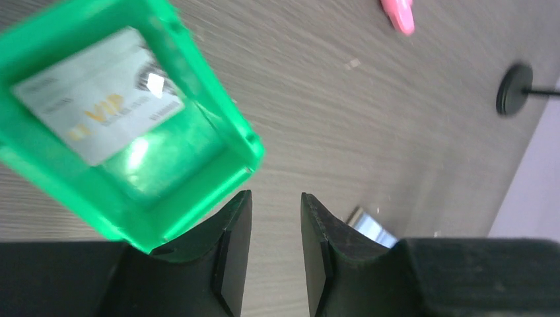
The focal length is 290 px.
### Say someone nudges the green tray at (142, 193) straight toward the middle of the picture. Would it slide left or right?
Right

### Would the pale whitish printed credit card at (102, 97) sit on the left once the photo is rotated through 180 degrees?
No

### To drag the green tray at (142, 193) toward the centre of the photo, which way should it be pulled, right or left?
Right

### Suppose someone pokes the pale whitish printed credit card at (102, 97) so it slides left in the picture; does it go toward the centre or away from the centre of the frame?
Away from the centre

